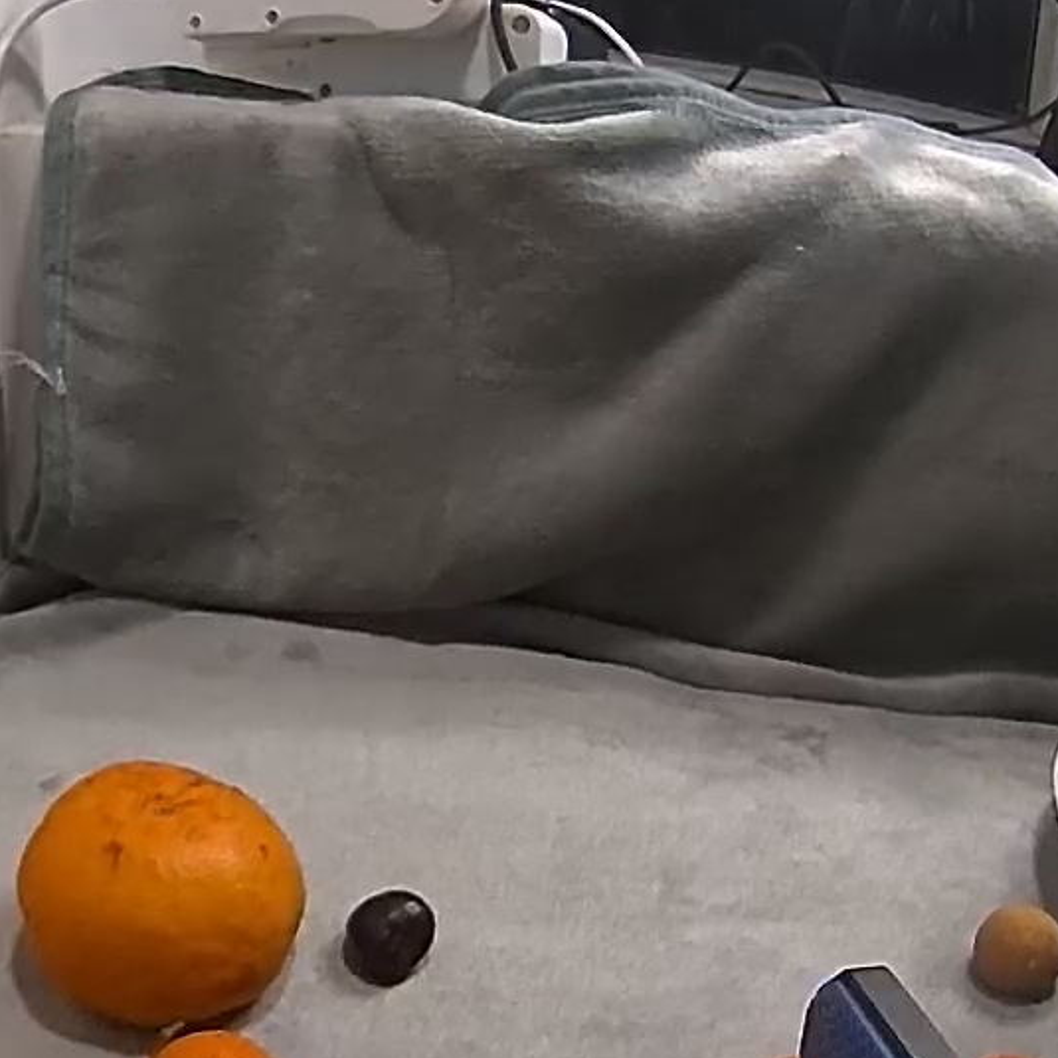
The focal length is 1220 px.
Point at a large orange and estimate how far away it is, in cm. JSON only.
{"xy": [161, 896], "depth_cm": 27.8}
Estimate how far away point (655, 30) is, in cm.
108.7
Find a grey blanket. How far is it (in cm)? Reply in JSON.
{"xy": [655, 368], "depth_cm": 40.7}
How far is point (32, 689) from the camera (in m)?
0.43
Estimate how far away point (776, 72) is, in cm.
107.5
